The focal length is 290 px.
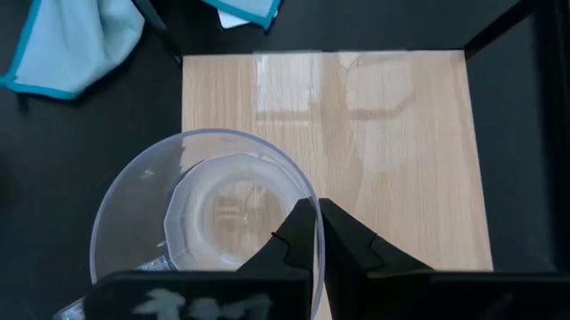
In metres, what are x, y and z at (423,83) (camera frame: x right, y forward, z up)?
(0.114, 0.238, 0.065)

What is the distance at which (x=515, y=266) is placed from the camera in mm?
236

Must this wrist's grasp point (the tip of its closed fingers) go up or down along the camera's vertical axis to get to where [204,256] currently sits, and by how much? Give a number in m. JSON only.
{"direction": "down", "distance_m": 0.031}

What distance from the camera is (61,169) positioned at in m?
0.224

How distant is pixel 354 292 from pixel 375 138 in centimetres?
17.7

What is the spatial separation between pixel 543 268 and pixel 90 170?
0.376 m

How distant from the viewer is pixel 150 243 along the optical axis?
0.135 metres

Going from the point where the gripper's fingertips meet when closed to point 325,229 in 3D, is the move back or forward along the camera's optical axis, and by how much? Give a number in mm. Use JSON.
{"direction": "back", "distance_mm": 23}

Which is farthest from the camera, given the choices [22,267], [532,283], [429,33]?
[429,33]

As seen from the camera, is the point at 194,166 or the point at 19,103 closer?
the point at 194,166

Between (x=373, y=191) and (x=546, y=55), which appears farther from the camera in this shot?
(x=546, y=55)

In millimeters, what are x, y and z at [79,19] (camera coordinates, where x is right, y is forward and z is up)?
(-161, 223, 111)

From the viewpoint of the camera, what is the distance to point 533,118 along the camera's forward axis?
0.251 metres

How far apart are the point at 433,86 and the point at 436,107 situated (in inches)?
0.70

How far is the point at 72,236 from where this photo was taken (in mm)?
219

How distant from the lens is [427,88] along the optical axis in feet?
0.780

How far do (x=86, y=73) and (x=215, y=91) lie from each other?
100 millimetres

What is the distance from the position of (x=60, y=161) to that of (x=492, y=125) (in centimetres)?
35.7

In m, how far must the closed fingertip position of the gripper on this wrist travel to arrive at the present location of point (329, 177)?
0.110

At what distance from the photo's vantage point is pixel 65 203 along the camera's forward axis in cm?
22.1

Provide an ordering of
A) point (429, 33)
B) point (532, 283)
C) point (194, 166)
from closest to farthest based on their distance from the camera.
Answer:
1. point (532, 283)
2. point (194, 166)
3. point (429, 33)

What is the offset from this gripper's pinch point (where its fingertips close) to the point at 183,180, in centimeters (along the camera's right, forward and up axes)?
(-6.3, 3.9, 0.9)

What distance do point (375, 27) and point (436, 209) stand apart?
161mm

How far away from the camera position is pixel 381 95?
233mm

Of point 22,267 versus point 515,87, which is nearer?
point 22,267

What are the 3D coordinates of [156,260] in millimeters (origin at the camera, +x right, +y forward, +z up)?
(-61, 135, -46)

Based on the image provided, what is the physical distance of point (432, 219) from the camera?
222 mm
